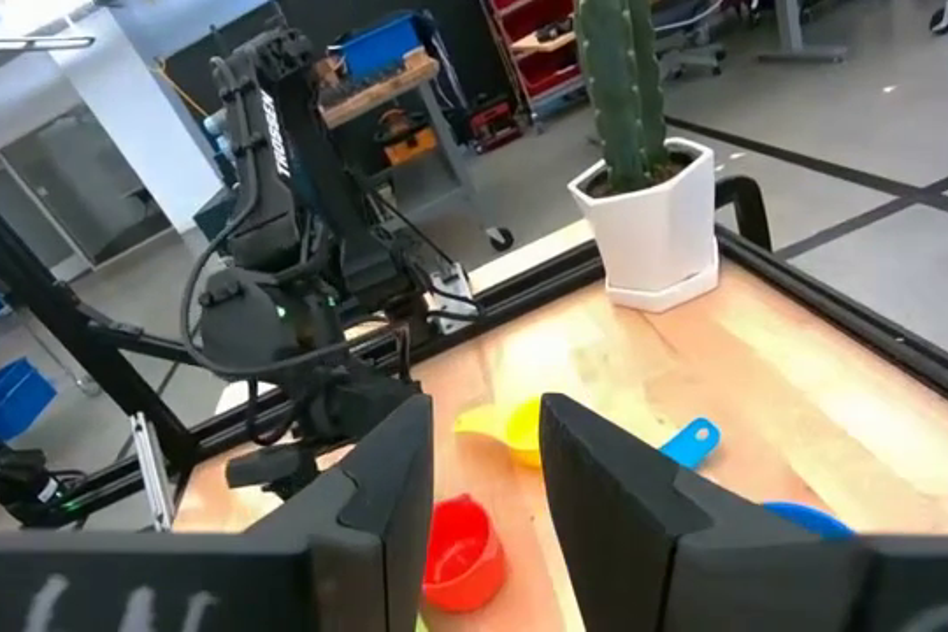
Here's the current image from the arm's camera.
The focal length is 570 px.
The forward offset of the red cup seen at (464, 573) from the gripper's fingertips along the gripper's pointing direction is 24.4cm.
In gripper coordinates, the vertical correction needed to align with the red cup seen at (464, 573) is 27.7cm down.
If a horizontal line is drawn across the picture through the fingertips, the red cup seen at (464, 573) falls below it.
